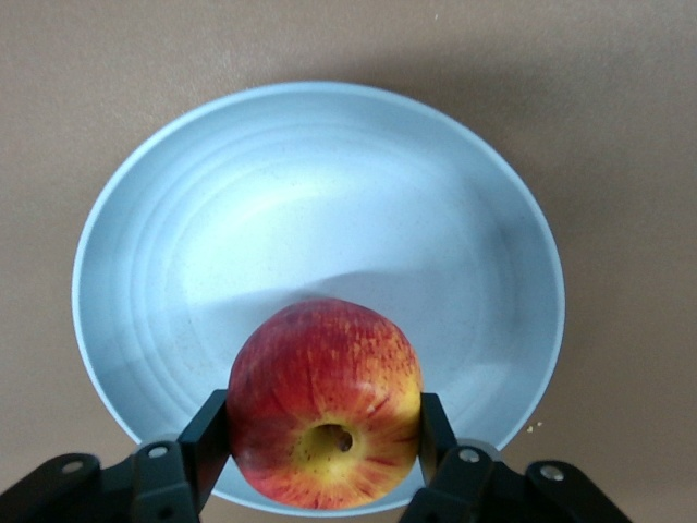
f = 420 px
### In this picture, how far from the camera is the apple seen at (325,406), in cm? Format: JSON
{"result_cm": 13.0}

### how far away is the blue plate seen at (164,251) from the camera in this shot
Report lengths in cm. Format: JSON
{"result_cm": 17.9}

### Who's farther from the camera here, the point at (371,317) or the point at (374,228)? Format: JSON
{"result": "point at (374,228)"}

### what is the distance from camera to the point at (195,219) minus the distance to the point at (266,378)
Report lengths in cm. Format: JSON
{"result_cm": 4.3}

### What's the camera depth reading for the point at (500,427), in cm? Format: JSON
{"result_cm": 19.3}

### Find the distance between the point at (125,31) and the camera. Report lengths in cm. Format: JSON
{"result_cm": 15.7}

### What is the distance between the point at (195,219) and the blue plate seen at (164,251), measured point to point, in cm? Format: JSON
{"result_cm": 2.0}

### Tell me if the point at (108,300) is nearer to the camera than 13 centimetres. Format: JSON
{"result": false}

